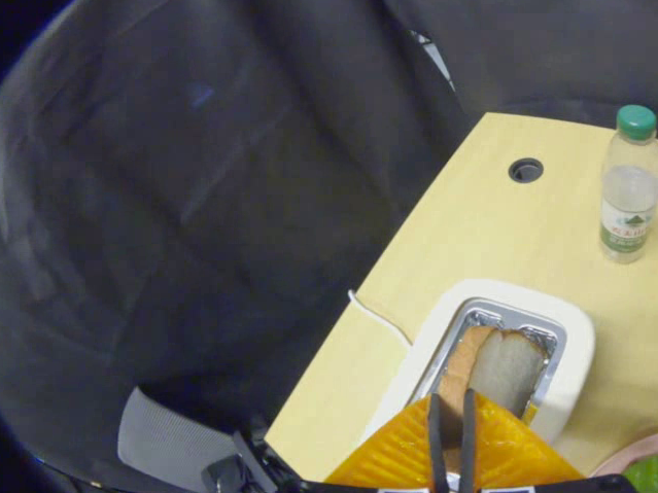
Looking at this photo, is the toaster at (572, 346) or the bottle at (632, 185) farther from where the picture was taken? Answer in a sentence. The bottle is the more distant one.
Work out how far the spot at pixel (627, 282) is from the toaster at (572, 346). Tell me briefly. About 23.0 centimetres, straight-line.
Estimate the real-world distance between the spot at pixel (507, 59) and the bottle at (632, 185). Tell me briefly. Roughly 51.7 centimetres in a straight line.
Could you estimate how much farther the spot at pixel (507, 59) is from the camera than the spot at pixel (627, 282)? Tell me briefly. Looks like 24.7 centimetres.
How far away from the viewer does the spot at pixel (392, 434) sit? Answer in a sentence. That's 10.0 centimetres.
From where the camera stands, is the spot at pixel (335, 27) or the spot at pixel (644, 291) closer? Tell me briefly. Looks like the spot at pixel (644, 291).
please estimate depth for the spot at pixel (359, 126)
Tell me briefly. Depth: 68.7 centimetres.
